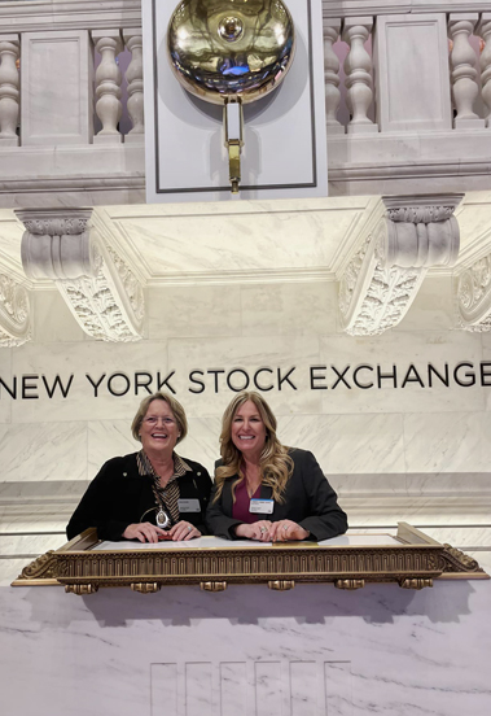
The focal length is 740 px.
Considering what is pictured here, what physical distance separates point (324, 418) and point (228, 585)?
3463 mm

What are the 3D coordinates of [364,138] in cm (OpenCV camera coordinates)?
(71, -130, 440)

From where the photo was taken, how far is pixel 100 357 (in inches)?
249

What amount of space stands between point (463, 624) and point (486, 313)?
10.2ft

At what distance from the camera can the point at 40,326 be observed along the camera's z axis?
6329mm

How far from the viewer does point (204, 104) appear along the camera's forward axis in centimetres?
422

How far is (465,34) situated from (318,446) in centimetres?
326

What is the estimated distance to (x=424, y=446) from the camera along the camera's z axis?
6132mm

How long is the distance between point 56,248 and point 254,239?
1.47 meters

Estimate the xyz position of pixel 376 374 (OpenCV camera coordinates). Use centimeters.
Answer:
(110, 14, 624)

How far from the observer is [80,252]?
434 centimetres

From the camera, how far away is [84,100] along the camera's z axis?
4492mm

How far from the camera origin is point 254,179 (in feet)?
13.8

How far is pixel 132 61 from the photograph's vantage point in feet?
14.6

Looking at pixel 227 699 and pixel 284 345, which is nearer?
pixel 227 699

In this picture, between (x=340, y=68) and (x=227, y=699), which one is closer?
(x=227, y=699)

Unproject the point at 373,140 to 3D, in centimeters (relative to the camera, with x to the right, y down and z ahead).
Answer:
(76, -129, 440)

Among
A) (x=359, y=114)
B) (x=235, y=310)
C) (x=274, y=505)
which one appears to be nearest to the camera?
(x=274, y=505)

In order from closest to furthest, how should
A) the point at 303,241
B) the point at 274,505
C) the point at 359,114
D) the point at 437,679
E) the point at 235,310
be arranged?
the point at 437,679 → the point at 274,505 → the point at 359,114 → the point at 303,241 → the point at 235,310

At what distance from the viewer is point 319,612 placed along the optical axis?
2.85 metres

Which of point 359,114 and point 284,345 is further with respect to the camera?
point 284,345

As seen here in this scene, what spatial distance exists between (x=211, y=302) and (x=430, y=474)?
2311 mm

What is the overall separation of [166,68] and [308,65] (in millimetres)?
811
